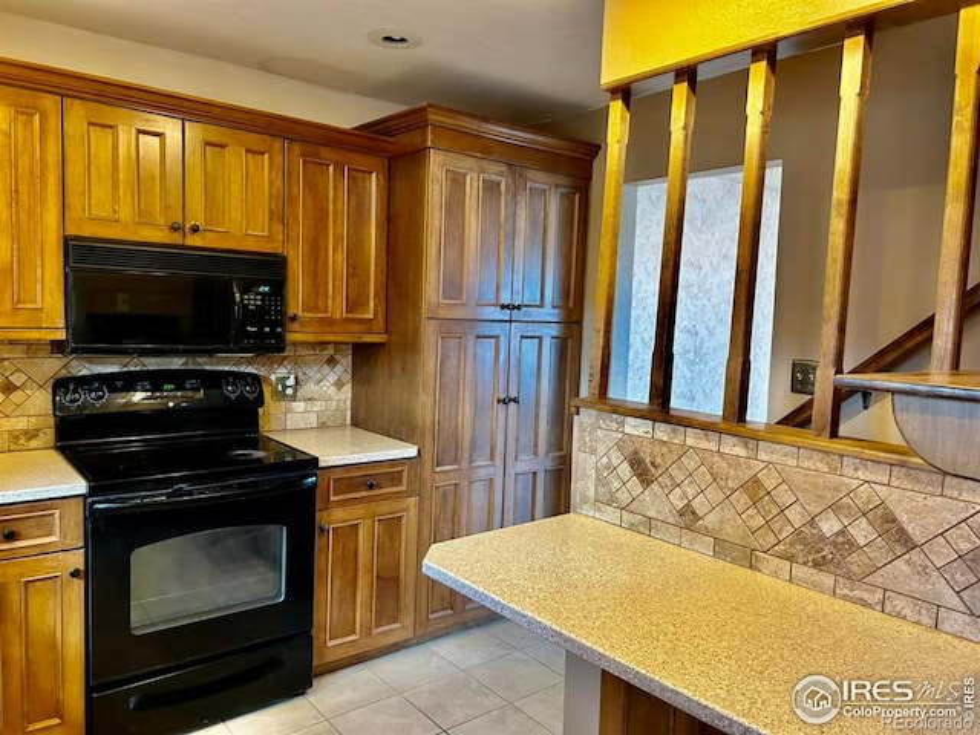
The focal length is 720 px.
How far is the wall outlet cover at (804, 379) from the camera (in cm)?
255.8
